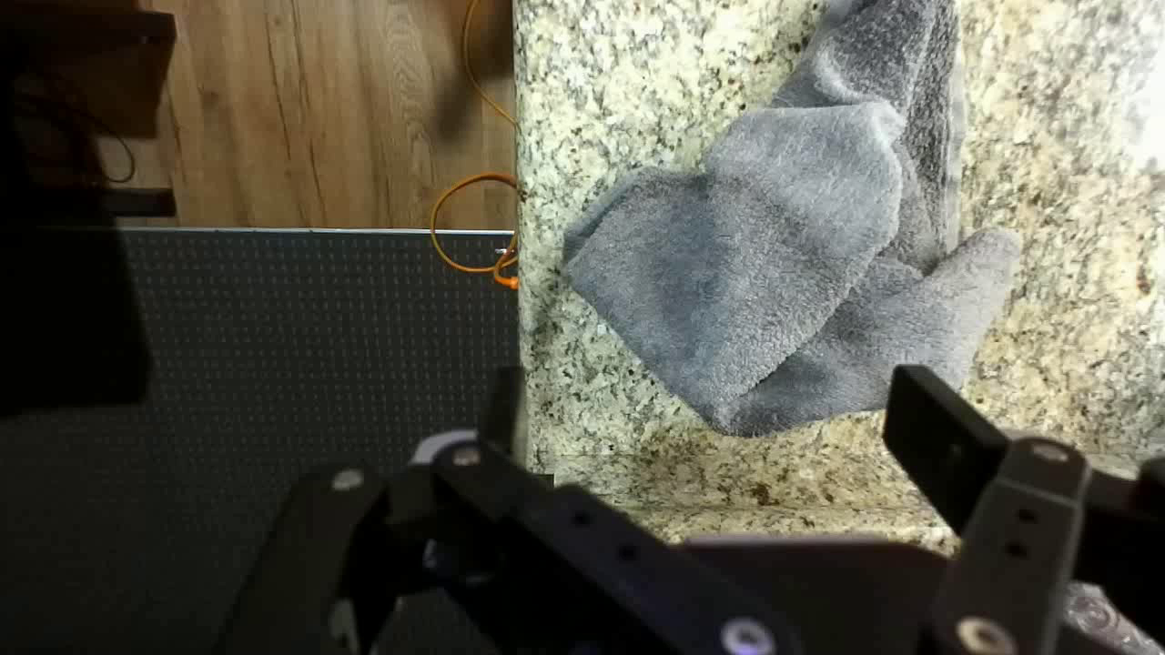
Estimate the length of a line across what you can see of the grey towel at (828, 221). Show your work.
Physical span ≈ 20.7 cm
Edges: (740, 117), (962, 379)
Span in pixels = √((962 - 740)² + (379 - 117)²) = 343 px
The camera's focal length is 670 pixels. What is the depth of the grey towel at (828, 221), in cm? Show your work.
Depth = focal length · physical span / span in pixels = 670 · 20.7 / 343 = 40.4 cm
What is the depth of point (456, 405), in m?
1.540
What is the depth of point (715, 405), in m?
0.378
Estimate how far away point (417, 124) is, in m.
1.297
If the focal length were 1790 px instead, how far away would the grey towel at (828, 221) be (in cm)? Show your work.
Depth = focal length · physical span / span in pixels = 1790 · 20.7 / 343 = 108.0 cm
